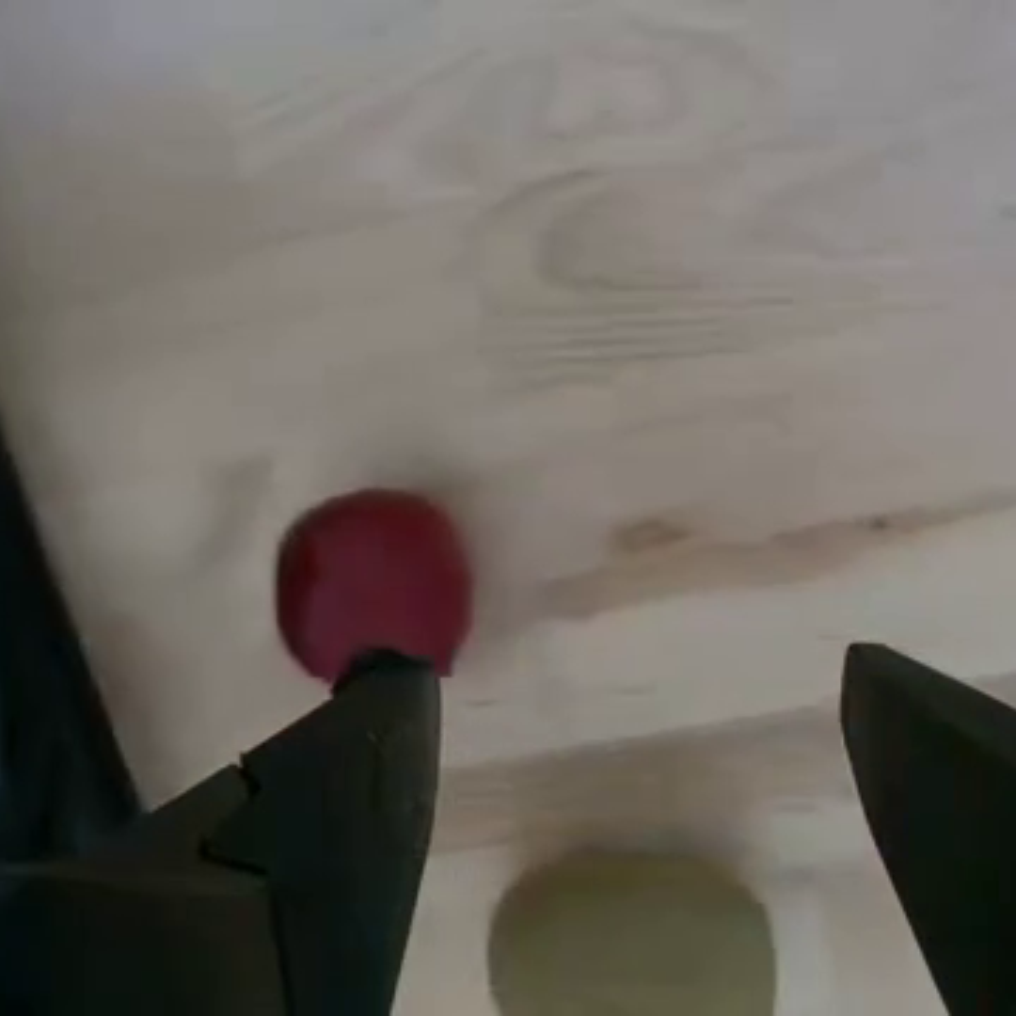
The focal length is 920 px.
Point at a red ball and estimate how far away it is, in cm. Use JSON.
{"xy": [373, 582], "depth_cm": 20.4}
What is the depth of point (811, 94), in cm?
20.2
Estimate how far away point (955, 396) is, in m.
0.216
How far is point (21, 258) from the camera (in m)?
0.228
